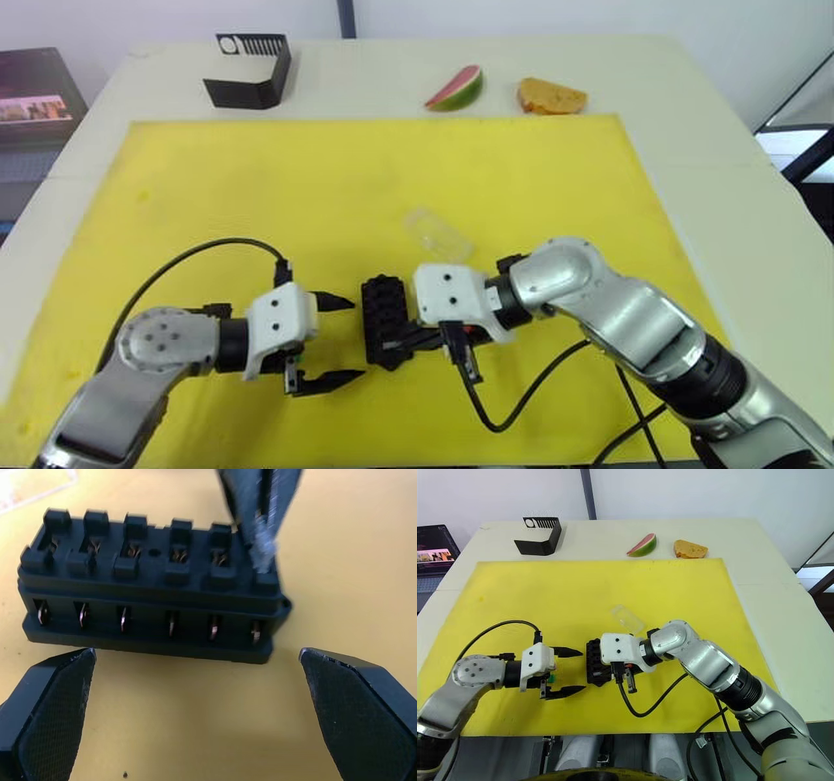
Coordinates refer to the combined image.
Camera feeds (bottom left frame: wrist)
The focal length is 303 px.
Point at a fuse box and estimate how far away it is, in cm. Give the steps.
Pixel: (155, 592)
Endpoints: (149, 653), (161, 527)
Apparent span = √((161 − 149)² + (653 − 527)²) = 127 px
Actual span ≈ 4.6 cm
Depth = focal length × actual span ÷ apparent span = 303 × 4.6 ÷ 127 = 11.0 cm
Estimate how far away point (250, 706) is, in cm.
10.6
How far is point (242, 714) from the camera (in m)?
0.104
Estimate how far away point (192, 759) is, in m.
0.095
